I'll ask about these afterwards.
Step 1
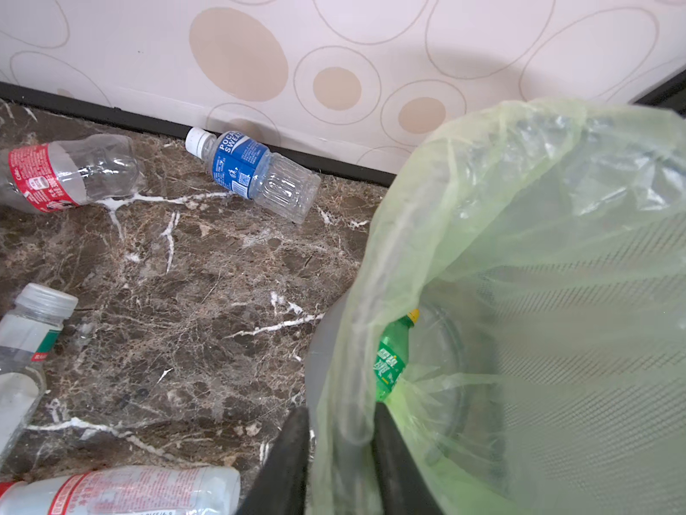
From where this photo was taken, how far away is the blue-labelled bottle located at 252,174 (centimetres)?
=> about 32.5 centimeters
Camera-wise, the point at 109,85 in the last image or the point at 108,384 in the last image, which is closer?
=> the point at 108,384 in the last image
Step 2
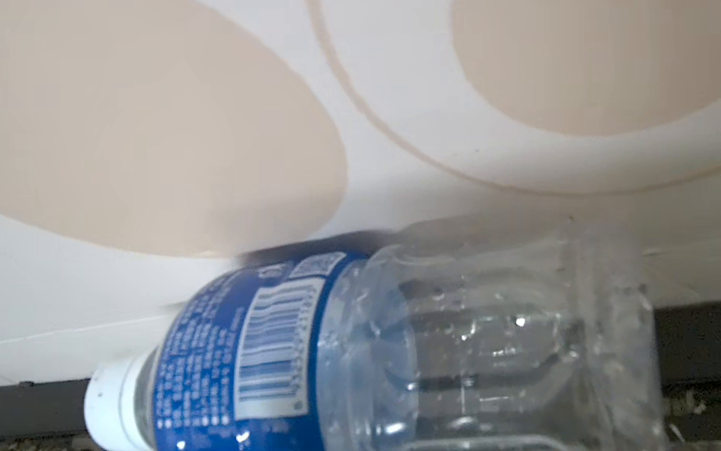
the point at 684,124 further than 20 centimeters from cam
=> no
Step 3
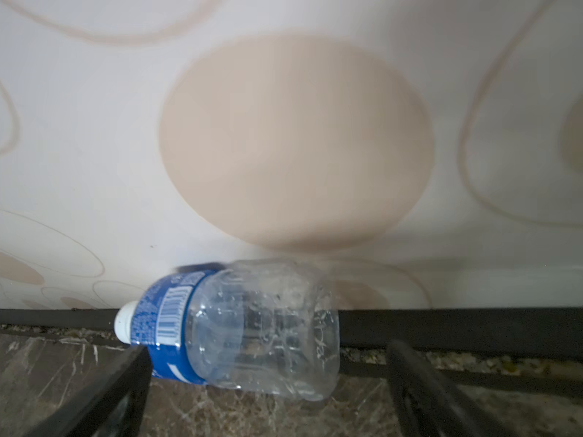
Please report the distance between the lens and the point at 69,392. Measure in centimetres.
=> about 20.9 centimeters
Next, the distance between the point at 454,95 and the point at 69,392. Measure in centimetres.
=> about 33.9 centimeters
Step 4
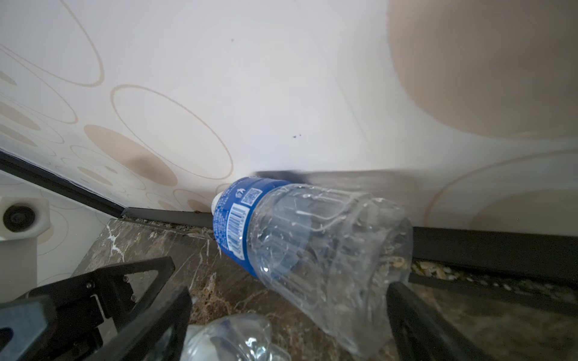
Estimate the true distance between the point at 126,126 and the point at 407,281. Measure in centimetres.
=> about 24.9 centimeters
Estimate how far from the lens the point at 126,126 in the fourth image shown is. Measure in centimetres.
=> about 18.1 centimeters
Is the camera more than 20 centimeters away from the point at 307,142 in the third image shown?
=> no
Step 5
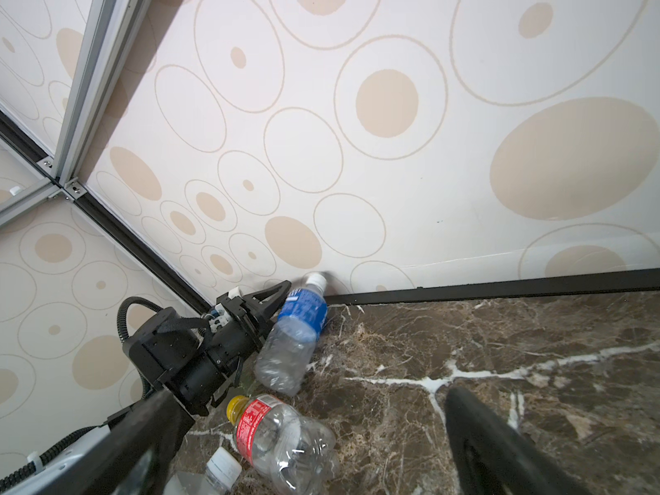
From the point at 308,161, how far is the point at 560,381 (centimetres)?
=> about 30.3 centimeters
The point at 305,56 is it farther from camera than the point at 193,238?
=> no
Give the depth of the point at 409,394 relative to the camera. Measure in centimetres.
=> about 28.0 centimeters
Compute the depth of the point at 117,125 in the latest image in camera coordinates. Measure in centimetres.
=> about 40.8 centimeters
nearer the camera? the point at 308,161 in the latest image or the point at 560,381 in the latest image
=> the point at 560,381 in the latest image
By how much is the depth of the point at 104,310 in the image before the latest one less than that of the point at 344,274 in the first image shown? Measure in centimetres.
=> 19.1 centimeters
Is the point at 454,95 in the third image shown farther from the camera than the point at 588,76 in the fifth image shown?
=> no
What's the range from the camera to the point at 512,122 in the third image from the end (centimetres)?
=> about 7.2 centimeters
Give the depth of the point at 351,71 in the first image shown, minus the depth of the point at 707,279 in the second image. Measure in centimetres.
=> 17.3 centimeters
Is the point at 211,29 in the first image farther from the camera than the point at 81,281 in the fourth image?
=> yes
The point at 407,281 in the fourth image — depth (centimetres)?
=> about 12.5 centimeters
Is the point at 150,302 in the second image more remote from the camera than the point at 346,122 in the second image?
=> yes
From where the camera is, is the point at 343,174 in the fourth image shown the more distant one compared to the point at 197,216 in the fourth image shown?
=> no
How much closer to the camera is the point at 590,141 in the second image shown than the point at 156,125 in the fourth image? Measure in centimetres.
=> 6.1 centimeters
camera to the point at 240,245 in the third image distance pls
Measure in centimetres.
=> about 14.4 centimeters
